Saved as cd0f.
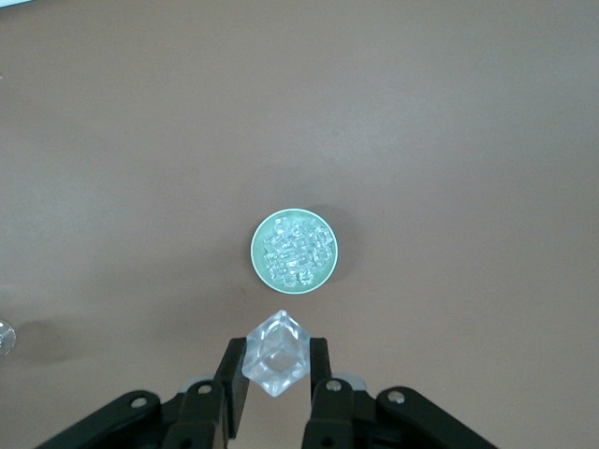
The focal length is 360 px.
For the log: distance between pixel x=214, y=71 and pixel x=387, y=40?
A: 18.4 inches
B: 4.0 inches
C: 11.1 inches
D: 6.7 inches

C

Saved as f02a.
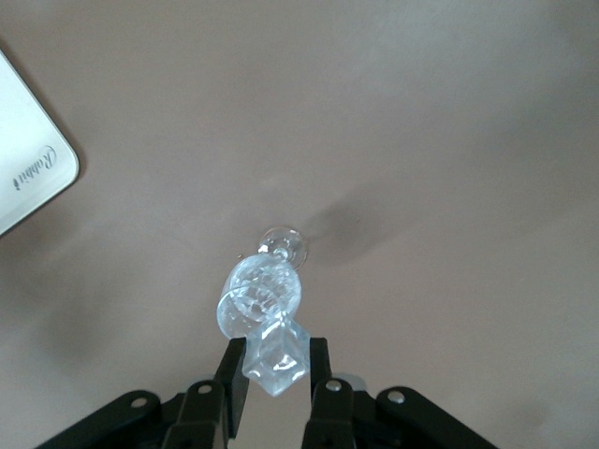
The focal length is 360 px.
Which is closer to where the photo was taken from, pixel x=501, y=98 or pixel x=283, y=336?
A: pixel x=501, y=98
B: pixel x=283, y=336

B

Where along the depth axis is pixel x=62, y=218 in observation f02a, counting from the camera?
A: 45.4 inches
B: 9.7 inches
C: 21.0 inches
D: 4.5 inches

C

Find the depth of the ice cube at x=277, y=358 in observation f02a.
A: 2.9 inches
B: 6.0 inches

B

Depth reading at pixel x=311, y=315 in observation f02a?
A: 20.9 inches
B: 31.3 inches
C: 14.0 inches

A

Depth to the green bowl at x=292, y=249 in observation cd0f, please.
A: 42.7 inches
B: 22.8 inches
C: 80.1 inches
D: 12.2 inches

B

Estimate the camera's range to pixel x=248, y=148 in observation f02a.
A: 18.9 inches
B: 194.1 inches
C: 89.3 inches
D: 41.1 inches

A

